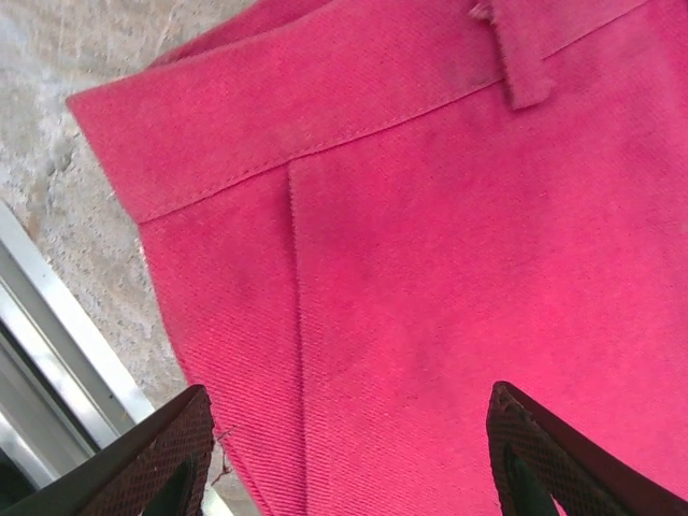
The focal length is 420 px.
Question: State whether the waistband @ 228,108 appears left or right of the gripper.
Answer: left

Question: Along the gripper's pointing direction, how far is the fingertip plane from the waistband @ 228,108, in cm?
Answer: 7.0

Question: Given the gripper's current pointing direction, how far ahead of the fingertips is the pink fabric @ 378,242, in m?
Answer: 0.063

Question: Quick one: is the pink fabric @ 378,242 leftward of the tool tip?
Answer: no

